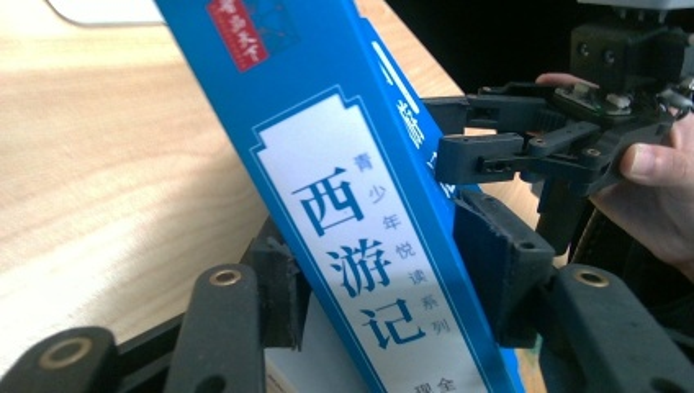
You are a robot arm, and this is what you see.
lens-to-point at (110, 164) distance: 157 mm
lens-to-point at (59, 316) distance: 122 mm
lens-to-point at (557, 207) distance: 209 mm
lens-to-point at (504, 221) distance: 79 mm
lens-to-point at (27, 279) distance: 122 mm
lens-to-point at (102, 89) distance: 172 mm
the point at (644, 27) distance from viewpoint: 181 mm
